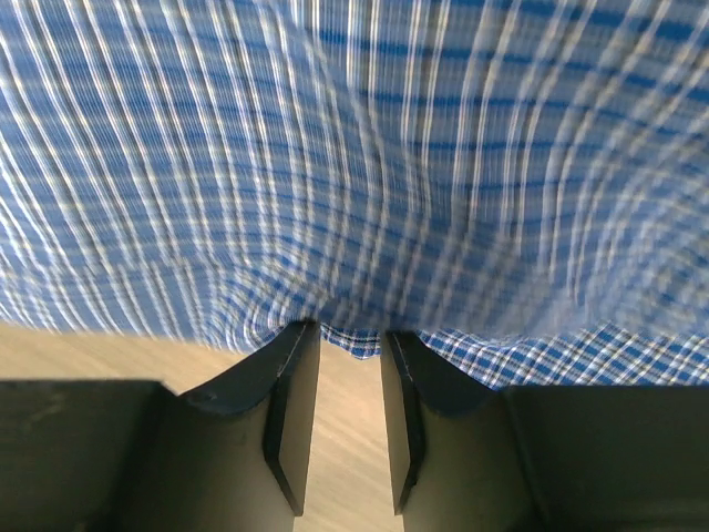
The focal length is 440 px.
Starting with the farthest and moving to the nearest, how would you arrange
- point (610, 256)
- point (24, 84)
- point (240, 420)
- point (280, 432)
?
point (610, 256) > point (24, 84) > point (280, 432) > point (240, 420)

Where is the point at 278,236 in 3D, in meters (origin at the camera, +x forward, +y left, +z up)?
(0.120, 0.021, 0.008)

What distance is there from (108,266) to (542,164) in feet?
0.43

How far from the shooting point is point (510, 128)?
0.10m

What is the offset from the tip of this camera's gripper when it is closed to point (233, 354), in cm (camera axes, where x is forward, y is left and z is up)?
(3.3, 4.9, -1.9)

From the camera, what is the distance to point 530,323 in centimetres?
14.0

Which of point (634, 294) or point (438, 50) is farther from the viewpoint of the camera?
point (634, 294)

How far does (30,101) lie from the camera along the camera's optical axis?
101mm

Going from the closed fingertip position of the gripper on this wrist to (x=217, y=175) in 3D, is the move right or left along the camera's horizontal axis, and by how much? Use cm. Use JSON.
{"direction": "left", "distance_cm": 3.3}

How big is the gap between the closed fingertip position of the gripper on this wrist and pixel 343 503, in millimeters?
174

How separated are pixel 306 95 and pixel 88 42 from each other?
47 mm

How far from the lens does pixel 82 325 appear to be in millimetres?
155

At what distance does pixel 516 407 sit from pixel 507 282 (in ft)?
0.33

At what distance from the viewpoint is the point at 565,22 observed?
0.292 ft

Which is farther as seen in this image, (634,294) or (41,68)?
(634,294)

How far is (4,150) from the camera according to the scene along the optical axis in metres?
0.11

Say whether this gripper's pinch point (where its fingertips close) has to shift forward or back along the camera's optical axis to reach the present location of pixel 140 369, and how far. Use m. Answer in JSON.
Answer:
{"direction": "forward", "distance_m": 0.052}

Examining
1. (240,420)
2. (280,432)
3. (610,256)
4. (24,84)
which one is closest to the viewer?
(240,420)

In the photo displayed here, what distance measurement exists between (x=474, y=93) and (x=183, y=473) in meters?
0.09

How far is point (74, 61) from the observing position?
0.09 metres

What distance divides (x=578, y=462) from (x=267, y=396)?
5.3cm

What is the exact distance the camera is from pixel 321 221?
116mm

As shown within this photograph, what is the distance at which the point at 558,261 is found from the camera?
0.416 feet

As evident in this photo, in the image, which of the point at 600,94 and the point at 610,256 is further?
the point at 610,256

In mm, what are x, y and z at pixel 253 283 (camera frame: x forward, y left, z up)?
(131, 31, -5)

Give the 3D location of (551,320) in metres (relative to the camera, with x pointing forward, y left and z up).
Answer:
(0.140, -0.063, -0.018)

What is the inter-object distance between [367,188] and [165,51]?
2.13 inches
